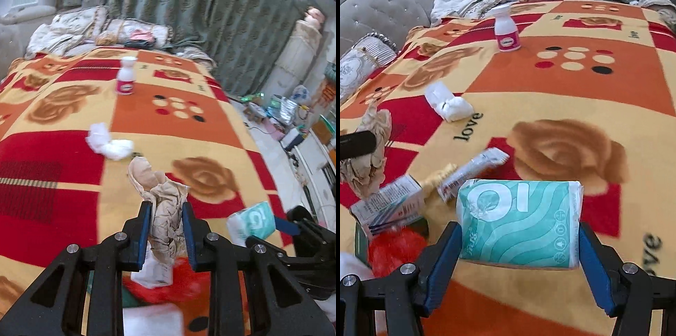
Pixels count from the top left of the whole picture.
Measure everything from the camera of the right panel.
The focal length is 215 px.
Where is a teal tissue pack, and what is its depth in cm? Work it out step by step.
Pixel: (520, 220)
Opposite edges: (517, 268), (519, 180)
Apparent size = sqrt((519 - 517)^2 + (268 - 180)^2) = 88 px
Physical size ≈ 4.5 cm
Distance from the camera = focal length * physical size / apparent size = 215 * 4.5 / 88 = 11.0 cm
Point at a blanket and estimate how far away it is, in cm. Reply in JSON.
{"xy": [582, 92], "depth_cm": 28.2}
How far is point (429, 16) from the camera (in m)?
1.226
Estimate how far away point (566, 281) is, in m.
0.153
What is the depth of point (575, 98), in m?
0.277
